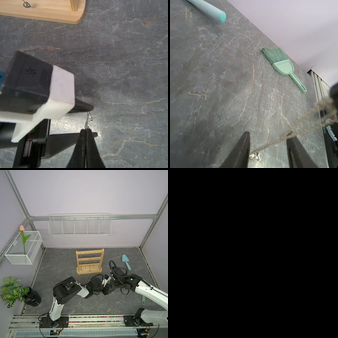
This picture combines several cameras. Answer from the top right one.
How far is it from the fingertips to the green hand brush located at x=282, y=65?
About 26.6 cm.

Which direction, left or right, aligns the end effector with the clasp located at x=254, y=156?
Left.

how far do the fingers have to go forward to get to the clasp located at x=254, y=156
About 1.2 cm.

Up or down, and how much, to bring the fingers in line with the clasp located at x=254, y=156 in the wrist camera picture?
Down by 5.7 cm.

